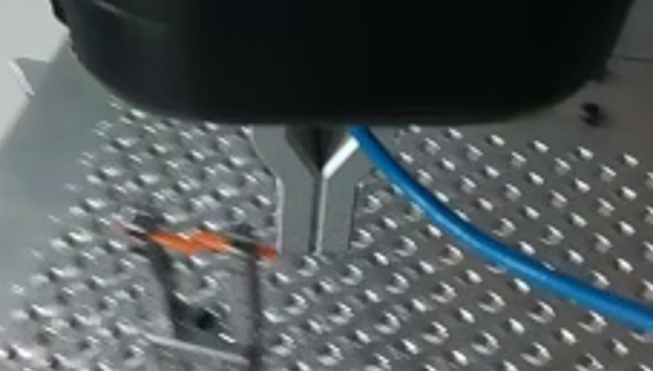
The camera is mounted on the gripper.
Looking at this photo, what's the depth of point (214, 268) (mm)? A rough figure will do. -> roughly 386 mm
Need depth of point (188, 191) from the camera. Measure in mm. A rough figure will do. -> roughly 415 mm
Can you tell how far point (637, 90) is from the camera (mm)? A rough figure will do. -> roughly 448 mm
